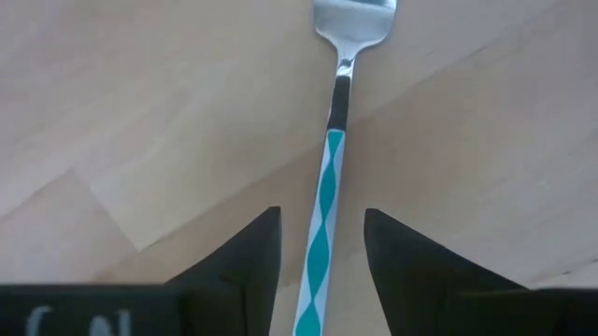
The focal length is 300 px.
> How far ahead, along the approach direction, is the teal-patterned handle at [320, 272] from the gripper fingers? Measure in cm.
Around 0.8 centimetres forward.
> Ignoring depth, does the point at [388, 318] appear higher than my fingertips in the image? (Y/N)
N.
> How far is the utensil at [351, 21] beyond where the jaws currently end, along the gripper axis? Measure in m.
0.024 metres from the fingertips.
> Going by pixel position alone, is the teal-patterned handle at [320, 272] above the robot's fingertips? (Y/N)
N.
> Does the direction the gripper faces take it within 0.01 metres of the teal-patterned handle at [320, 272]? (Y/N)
N.
